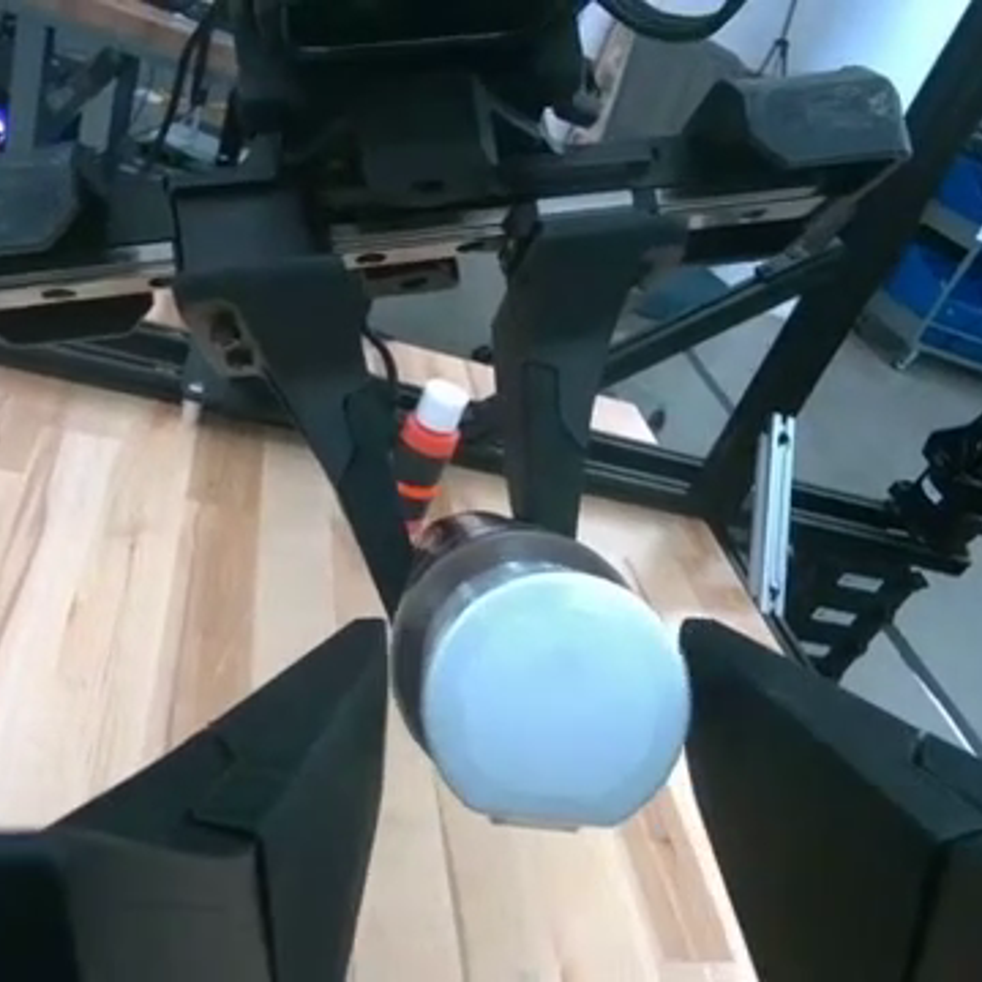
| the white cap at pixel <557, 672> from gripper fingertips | 0.9 inches |
